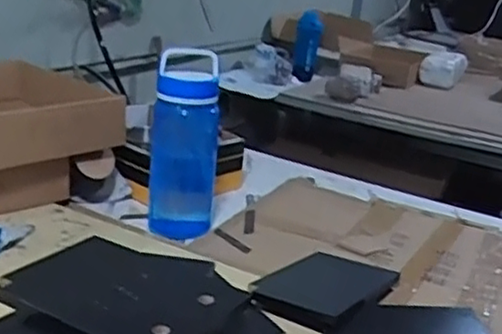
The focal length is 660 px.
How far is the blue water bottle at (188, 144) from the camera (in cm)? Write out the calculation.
Opposite edges: (188, 47), (180, 240)
True span ≈ 30.5 cm
Apparent span = sqrt((188 - 180)^2 + (240 - 47)^2) = 193 px
Distance from the camera = focal length * true span / apparent span = 660 * 30.5 / 193 = 104.3 cm
